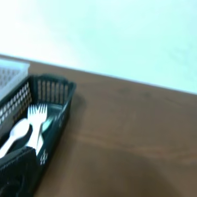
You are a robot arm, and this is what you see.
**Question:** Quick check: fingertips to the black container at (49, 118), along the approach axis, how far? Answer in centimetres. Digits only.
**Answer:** 31.1

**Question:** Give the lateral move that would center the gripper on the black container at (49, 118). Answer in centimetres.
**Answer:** 17.6 left

